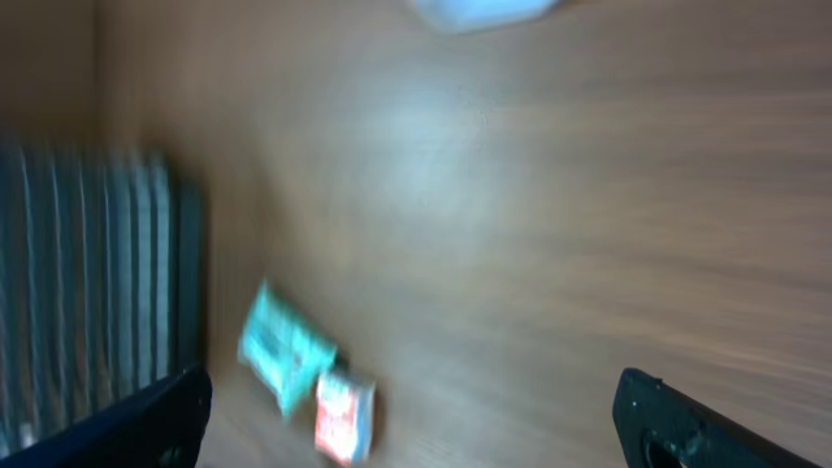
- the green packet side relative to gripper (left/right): left
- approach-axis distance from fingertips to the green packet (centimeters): 27.4
